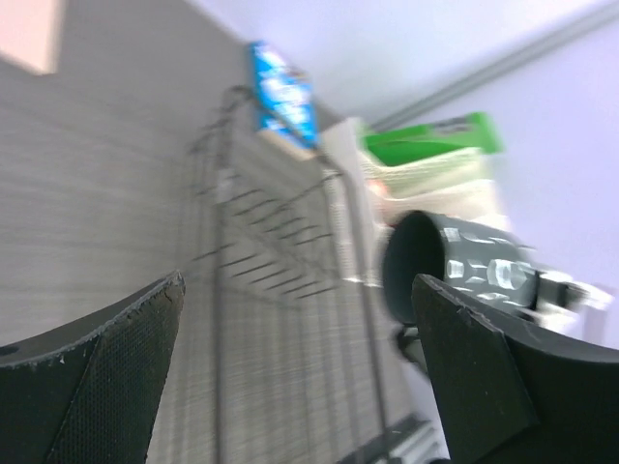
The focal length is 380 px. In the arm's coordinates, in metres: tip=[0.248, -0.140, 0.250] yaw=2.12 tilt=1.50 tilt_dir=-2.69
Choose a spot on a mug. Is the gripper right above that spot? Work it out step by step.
Mug: pixel (455, 266)
Spot straight below the gripper: (40, 368)
Error right in the picture: about 0.139 m
Error up in the picture: about 0.055 m
Picture right, in the arm's axes = (cos(yaw), sin(yaw)) = (cos(2.12), sin(2.12)) = (-0.522, 0.853)
Picture up, in the arm's axes = (-sin(yaw), cos(yaw)) = (-0.853, -0.522)
Move = error right * picture right + error up * picture up = 0.139 * (-0.522, 0.853) + 0.055 * (-0.853, -0.522) = (-0.119, 0.090) m
New position = tip + move = (0.248, -0.140) + (-0.119, 0.090) = (0.129, -0.050) m
Length of the move = sqrt((-0.119)^2 + 0.090^2) = 0.149 m
Lined up (within 0.02 m)? 0.149 >= 0.02, so no
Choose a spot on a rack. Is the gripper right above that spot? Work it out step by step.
Rack: pixel (280, 290)
Spot straight below the gripper: (40, 368)
Error right in the picture: about 0.258 m
Error up in the picture: about 0.153 m
Picture right, in the arm's axes = (cos(yaw), sin(yaw)) = (cos(2.12), sin(2.12)) = (-0.522, 0.853)
Picture up, in the arm's axes = (-sin(yaw), cos(yaw)) = (-0.853, -0.522)
Move = error right * picture right + error up * picture up = 0.258 * (-0.522, 0.853) + 0.153 * (-0.853, -0.522) = (-0.265, 0.140) m
New position = tip + move = (0.248, -0.140) + (-0.265, 0.140) = (-0.017, 0.000) m
Length of the move = sqrt((-0.265)^2 + 0.140^2) = 0.300 m
Lined up (within 0.02 m)? 0.300 >= 0.02, so no
